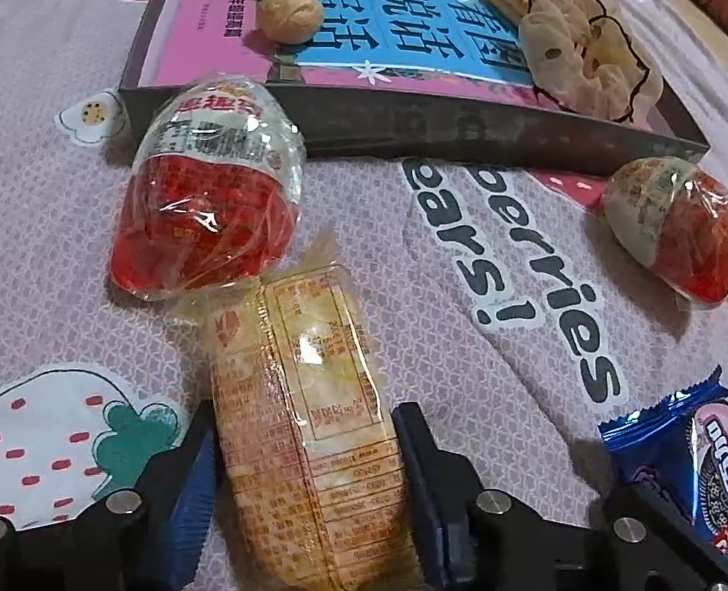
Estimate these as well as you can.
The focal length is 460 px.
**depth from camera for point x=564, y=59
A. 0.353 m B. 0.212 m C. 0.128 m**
B.

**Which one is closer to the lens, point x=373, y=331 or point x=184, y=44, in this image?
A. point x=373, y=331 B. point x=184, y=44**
A.

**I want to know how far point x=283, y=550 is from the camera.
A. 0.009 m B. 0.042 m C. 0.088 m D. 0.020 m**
C.

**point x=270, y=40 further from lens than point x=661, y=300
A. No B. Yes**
B.

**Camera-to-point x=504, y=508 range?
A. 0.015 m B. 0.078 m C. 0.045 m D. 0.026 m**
B.

